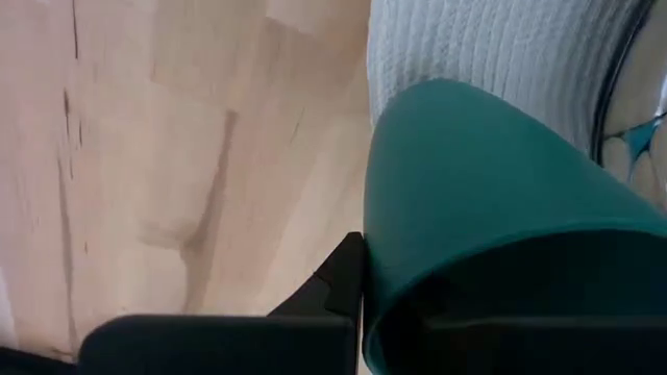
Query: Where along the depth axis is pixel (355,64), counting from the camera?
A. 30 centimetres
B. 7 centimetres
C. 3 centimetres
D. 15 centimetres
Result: D. 15 centimetres
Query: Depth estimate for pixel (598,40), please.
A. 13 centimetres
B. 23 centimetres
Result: A. 13 centimetres
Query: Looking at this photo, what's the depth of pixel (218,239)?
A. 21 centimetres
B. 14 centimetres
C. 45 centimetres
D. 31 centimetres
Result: A. 21 centimetres
